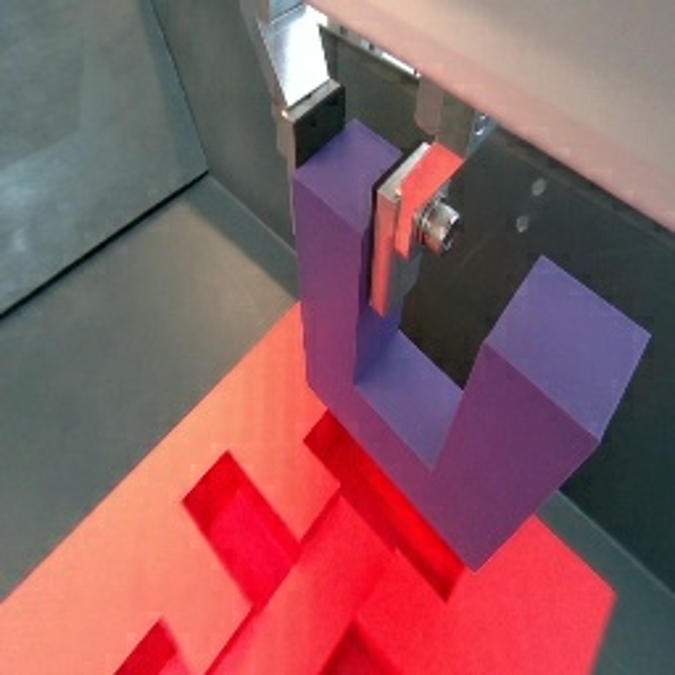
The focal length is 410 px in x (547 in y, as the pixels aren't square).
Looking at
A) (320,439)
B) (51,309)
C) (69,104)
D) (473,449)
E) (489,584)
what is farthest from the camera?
(69,104)

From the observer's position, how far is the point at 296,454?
0.812 ft

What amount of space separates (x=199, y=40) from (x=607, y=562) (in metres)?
0.477

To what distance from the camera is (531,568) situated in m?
0.217

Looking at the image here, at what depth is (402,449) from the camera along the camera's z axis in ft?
0.580

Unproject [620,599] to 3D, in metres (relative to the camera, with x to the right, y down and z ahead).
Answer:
(0.186, 0.126, 0.261)

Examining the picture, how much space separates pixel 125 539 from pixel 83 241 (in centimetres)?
26.2

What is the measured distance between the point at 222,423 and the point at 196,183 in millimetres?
275

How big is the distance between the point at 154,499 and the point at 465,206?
0.798ft

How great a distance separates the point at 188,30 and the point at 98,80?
0.320ft

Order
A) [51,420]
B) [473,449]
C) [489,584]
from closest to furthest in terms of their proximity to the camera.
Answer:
[473,449] < [489,584] < [51,420]

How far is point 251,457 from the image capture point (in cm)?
24.7

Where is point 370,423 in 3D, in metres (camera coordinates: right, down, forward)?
(0.019, 0.030, 0.189)

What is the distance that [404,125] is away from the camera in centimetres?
29.8

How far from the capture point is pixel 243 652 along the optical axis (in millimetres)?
205

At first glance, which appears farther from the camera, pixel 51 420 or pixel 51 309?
pixel 51 309

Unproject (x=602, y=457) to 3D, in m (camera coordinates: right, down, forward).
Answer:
(0.180, 0.060, 0.269)

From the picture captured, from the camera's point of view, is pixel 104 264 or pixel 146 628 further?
pixel 104 264

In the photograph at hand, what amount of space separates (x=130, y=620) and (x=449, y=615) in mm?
160

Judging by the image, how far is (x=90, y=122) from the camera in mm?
404

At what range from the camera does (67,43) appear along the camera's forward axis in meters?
0.397

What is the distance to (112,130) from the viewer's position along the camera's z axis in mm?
413

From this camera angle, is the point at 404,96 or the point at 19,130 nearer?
the point at 404,96
